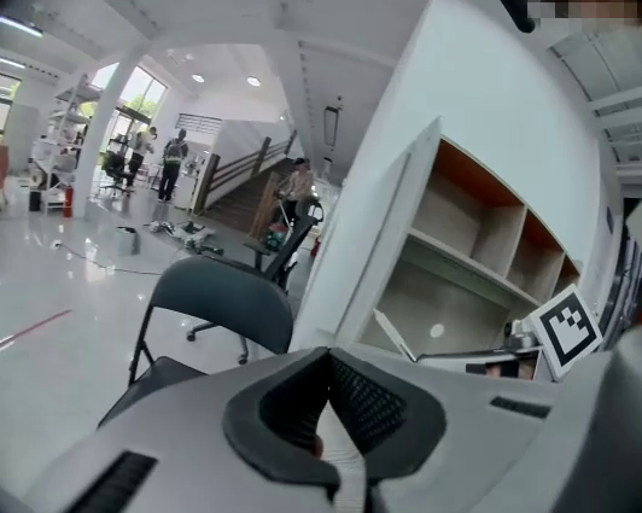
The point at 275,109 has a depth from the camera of 352 centimeters.
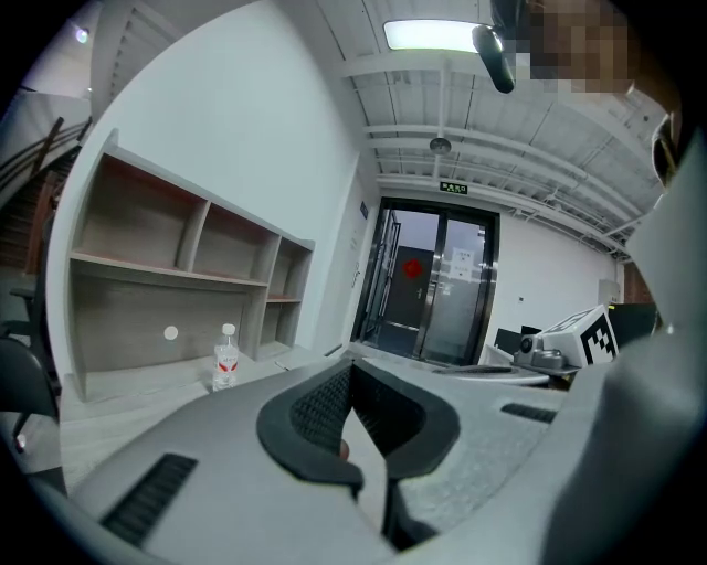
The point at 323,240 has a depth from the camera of 120 centimeters.
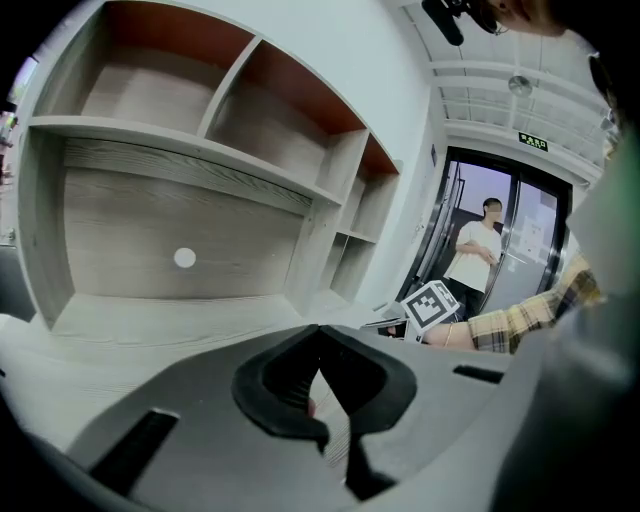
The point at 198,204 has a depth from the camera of 26 centimeters.
